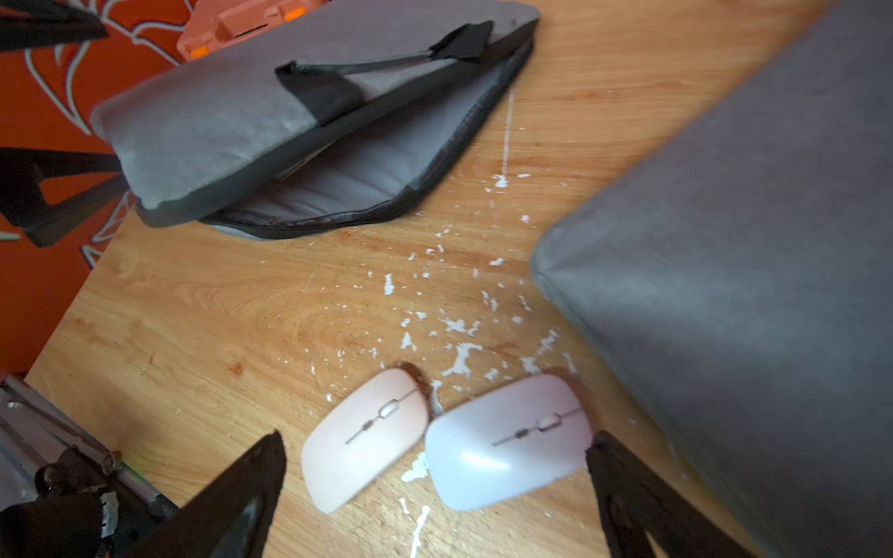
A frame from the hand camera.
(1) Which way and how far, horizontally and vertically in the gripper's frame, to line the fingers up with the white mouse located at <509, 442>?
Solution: 43 millimeters to the right and 89 millimeters down
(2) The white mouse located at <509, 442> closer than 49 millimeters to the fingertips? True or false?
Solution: False
